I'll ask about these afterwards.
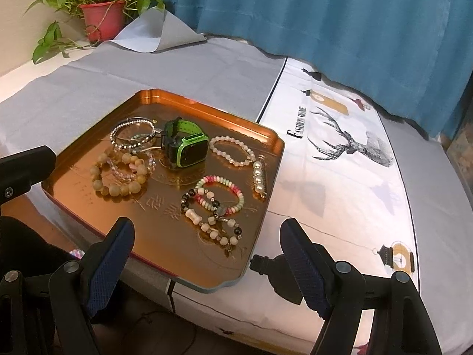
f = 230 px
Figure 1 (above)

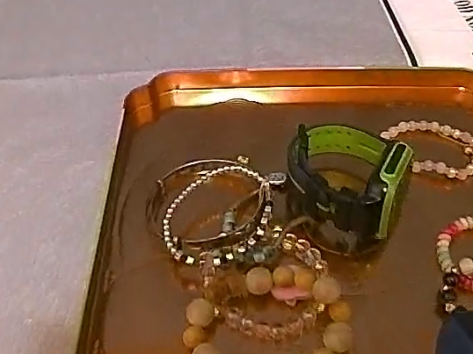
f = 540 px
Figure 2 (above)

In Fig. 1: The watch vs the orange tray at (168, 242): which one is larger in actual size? orange tray
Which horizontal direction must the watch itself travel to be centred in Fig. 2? left
